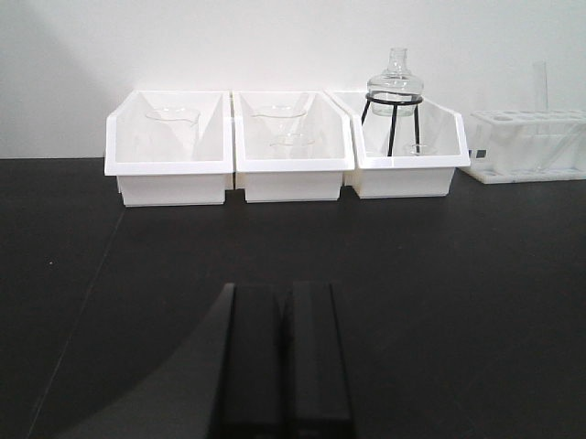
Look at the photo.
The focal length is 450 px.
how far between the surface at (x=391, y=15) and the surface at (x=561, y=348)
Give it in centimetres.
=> 57.0
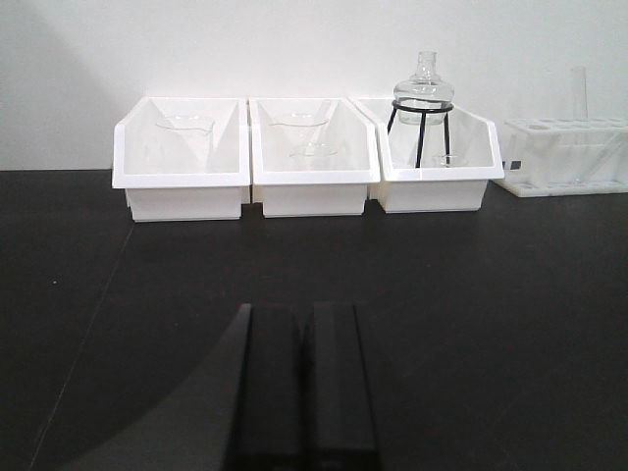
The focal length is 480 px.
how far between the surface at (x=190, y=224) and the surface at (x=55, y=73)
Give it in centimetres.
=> 33.4
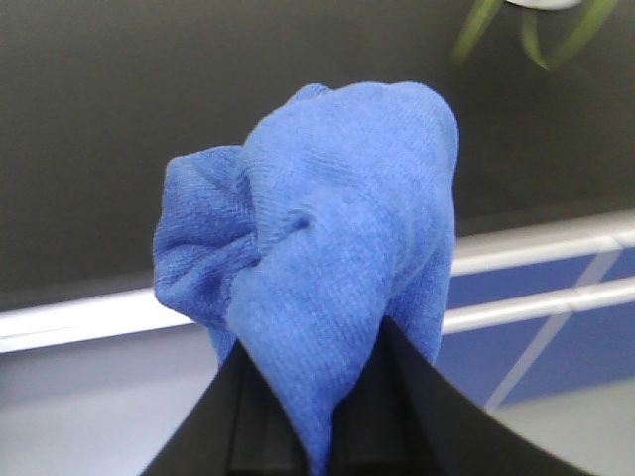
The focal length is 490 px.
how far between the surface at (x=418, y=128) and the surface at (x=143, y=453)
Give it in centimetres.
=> 116.0
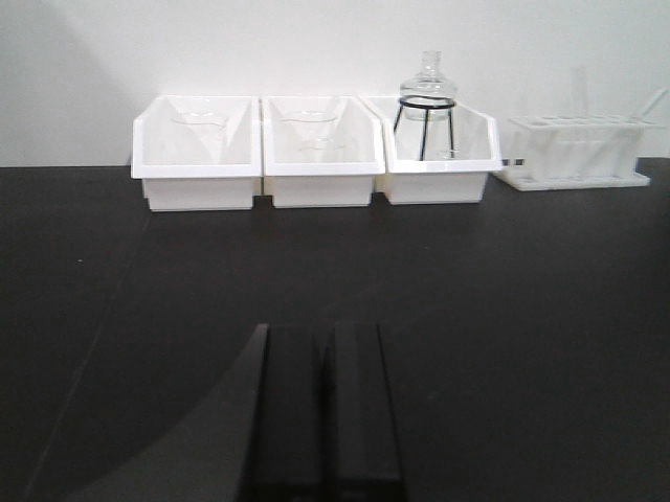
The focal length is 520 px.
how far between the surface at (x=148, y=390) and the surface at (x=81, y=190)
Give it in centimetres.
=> 46.0
